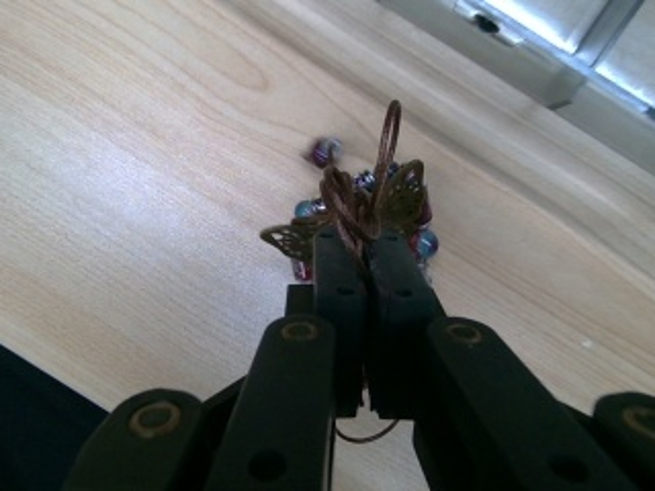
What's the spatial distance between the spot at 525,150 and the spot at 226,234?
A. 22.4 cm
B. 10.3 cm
B.
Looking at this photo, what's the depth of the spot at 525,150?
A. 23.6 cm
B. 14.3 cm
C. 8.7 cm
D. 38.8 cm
B.
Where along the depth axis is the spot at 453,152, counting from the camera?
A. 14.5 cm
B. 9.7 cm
A.
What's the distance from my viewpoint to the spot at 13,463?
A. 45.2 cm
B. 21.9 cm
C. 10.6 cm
B.
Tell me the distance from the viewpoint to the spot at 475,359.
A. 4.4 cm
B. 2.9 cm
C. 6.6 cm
C.
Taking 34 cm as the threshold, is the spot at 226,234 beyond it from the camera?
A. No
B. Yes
A.
